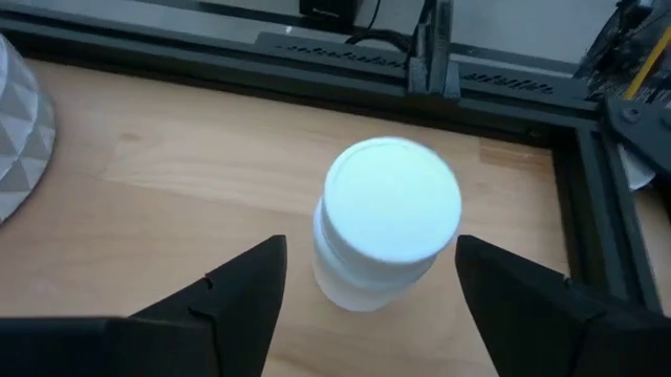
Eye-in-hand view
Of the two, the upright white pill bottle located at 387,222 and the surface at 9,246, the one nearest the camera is the upright white pill bottle located at 387,222.
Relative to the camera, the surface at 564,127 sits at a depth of 16.8 cm.
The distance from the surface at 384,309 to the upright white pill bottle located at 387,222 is 7.6 cm.
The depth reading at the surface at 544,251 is 15.8 cm.
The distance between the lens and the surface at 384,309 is 14.2 cm.
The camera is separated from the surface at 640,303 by 13.2 cm.
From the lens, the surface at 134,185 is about 16.0 cm away.
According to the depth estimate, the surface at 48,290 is 13.7 cm from the camera.
